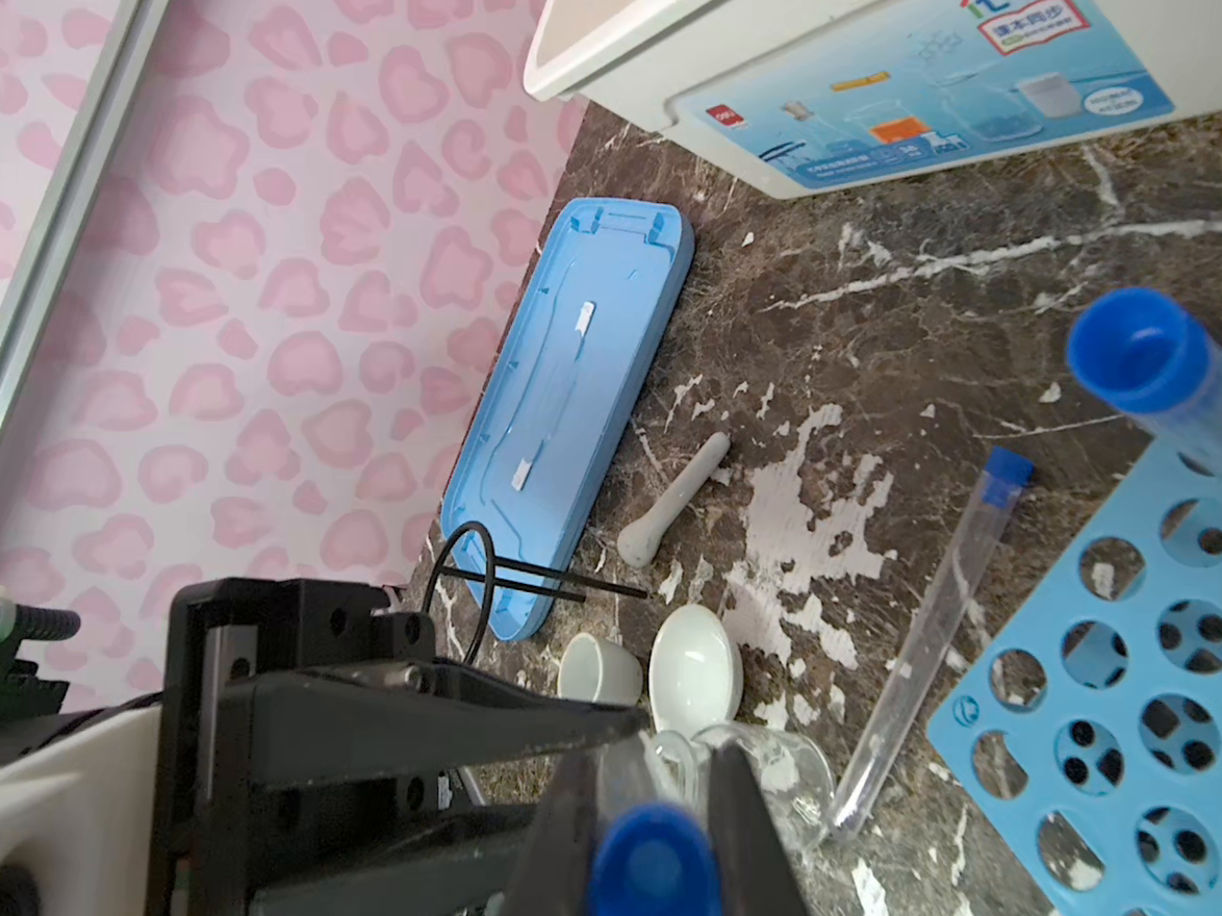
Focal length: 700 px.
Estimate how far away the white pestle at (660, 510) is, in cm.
41.3
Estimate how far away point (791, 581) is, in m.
0.348
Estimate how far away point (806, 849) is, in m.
0.294
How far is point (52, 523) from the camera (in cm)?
65.6
